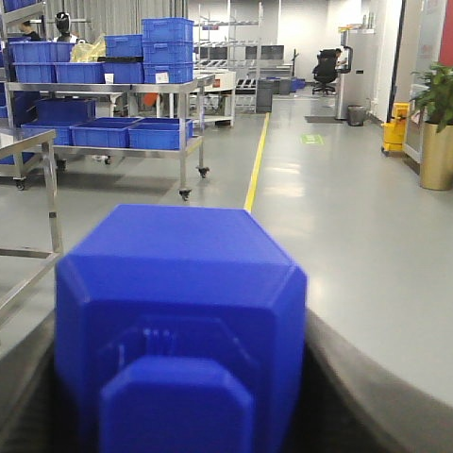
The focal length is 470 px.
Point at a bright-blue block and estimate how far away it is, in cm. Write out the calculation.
Position in the image: (165, 280)
Edges: (56, 327), (303, 330)
Apparent size = sqrt((303 - 56)^2 + (330 - 327)^2) = 247 px
True size ≈ 4.7 cm
Distance = focal length * true size / apparent size = 470 * 4.7 / 247 = 8.9 cm
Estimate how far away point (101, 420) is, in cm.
7.5
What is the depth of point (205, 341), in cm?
7.7
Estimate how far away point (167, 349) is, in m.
0.079
